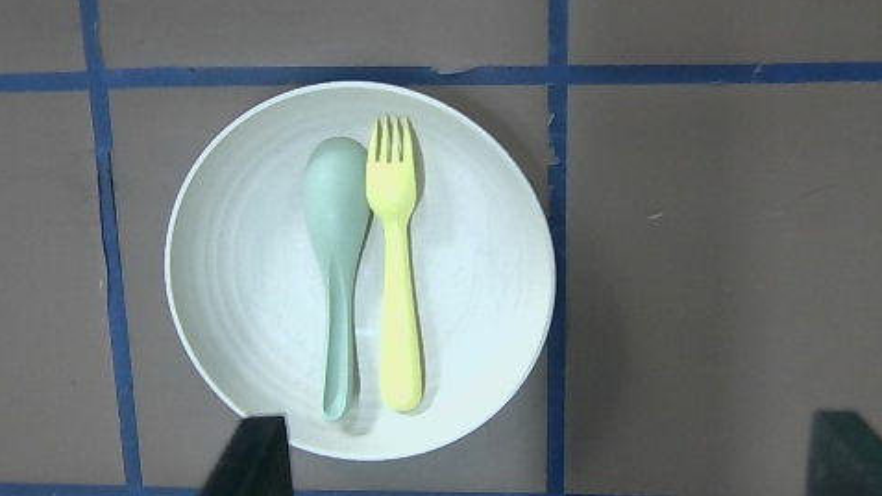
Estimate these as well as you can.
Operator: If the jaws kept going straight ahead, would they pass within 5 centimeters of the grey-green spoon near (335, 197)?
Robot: No.
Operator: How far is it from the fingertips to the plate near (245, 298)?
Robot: 33.5 centimeters.
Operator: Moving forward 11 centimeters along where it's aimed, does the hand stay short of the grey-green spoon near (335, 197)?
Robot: Yes.
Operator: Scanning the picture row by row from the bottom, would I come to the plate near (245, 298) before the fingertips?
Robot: No.
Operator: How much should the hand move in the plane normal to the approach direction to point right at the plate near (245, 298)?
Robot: 14.7 centimeters left, then 6.2 centimeters down.
